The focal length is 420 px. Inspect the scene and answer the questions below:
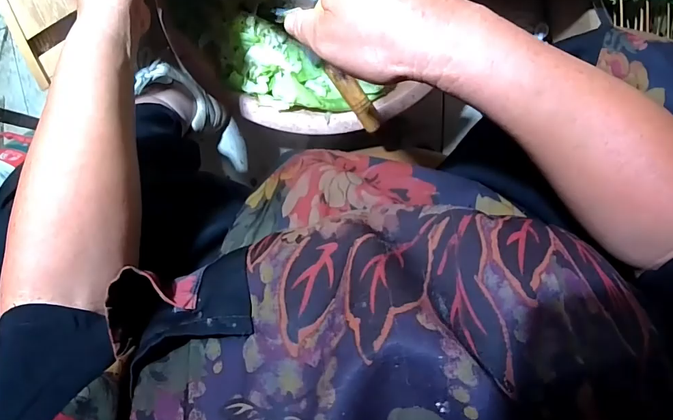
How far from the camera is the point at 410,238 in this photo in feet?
0.647

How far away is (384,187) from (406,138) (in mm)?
431

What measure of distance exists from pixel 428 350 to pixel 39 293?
19.6cm

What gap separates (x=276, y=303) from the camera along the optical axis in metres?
0.181

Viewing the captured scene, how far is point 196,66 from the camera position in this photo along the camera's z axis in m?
0.481

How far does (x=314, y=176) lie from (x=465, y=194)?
0.106 meters

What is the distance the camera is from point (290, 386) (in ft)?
0.528

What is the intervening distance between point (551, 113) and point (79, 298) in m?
0.269

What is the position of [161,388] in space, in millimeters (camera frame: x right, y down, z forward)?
(-79, 87, 173)

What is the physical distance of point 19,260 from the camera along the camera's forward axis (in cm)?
18.5

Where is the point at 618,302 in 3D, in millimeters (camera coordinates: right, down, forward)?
(132, 50, 163)

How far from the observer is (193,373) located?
175 millimetres

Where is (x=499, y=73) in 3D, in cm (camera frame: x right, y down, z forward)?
(8.0, -6.3, 18.5)

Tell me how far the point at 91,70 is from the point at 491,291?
256 mm

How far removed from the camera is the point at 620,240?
0.658 ft

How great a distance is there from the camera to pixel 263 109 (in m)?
0.506

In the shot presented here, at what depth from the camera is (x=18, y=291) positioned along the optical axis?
18.0cm
